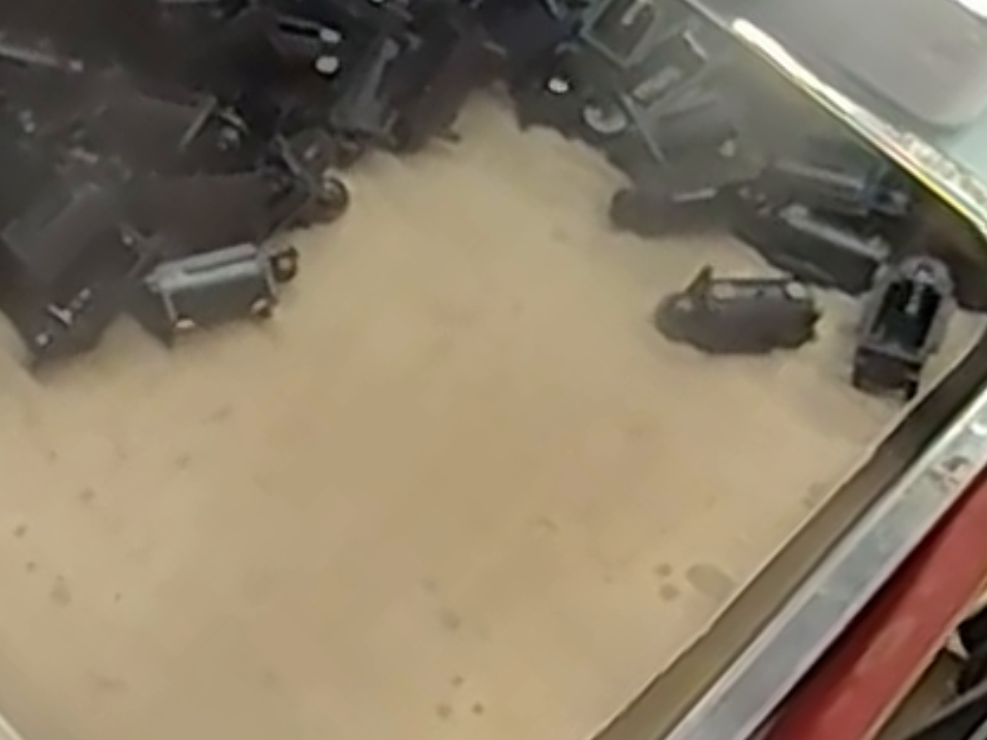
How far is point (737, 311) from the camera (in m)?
0.370
